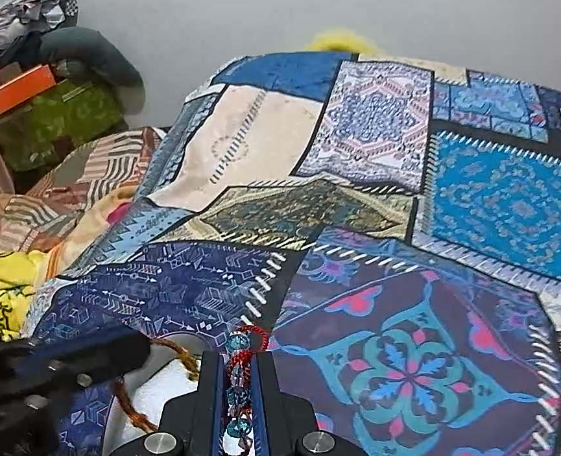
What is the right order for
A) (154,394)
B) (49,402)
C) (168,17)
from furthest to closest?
1. (168,17)
2. (154,394)
3. (49,402)

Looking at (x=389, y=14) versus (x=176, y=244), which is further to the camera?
(x=389, y=14)

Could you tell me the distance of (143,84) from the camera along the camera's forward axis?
1639mm

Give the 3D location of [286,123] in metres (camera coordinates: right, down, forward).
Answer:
(0.011, -0.162, 0.611)

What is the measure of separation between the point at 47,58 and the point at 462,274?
1.605 m

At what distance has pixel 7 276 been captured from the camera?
456mm

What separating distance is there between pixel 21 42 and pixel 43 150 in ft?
1.559

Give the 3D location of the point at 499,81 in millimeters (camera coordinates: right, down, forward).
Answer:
(400, -269, 614)

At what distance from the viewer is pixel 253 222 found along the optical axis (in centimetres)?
36.5

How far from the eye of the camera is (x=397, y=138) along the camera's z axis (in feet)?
1.842

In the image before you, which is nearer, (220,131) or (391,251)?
(391,251)

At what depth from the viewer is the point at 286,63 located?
27.63 inches

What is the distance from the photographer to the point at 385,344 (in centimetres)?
23.1

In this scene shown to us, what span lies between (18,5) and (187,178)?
1.462 metres

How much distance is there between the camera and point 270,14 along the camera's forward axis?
4.278 feet

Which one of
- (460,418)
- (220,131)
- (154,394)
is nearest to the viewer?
(460,418)

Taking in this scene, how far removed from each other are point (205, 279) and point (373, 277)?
122mm

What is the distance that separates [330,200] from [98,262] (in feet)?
0.811

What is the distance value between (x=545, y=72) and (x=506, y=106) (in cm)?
83.7

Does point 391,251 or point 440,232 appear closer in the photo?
point 391,251

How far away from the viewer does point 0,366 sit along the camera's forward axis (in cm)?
12.9

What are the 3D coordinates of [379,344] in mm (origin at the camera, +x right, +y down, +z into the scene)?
(62, 69, 231)

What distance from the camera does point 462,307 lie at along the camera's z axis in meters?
0.252
